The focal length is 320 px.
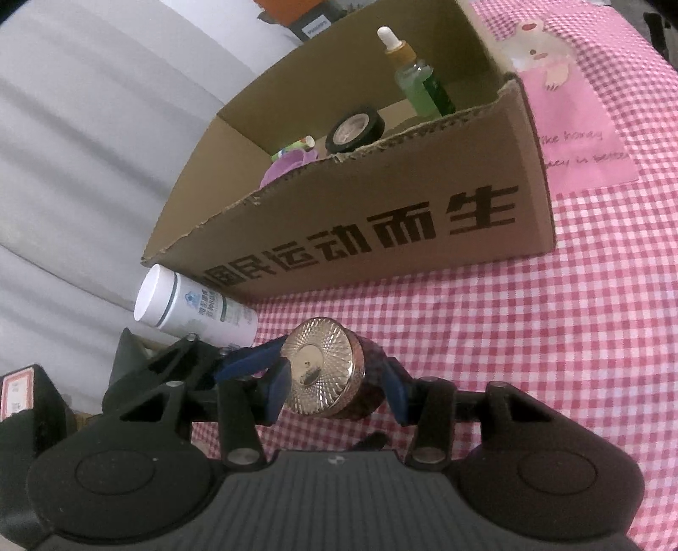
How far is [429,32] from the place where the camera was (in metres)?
0.197

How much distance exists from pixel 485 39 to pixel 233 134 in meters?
0.331

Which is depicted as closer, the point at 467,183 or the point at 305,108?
the point at 467,183

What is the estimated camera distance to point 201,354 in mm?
182

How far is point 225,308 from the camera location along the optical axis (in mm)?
253

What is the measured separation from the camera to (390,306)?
0.646 feet

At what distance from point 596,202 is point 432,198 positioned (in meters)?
0.109

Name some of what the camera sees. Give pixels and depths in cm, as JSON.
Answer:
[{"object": "brown corrugated cardboard box", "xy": [382, 221], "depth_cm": 14.2}, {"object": "pink-and-white checked cloth", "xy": [530, 339], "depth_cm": 13.5}, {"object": "squat round jar", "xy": [329, 377], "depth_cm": 13.1}, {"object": "smooth white plastic bottle", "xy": [191, 307], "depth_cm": 22.7}]

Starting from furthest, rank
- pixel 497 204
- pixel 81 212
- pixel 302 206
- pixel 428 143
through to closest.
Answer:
pixel 81 212 > pixel 302 206 > pixel 497 204 > pixel 428 143

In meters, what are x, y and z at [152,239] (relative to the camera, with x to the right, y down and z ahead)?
(-0.171, -0.046, 0.256)

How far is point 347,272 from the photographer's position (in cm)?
20.5

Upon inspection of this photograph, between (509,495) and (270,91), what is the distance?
36.6 centimetres

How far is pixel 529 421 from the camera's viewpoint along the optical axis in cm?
6.7

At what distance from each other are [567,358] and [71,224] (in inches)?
49.74

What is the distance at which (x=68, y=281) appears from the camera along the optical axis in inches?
30.68

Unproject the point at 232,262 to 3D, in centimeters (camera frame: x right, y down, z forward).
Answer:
(-7.3, -1.9, 21.3)

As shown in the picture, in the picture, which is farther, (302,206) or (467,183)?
(302,206)

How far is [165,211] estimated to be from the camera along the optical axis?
26.9 centimetres
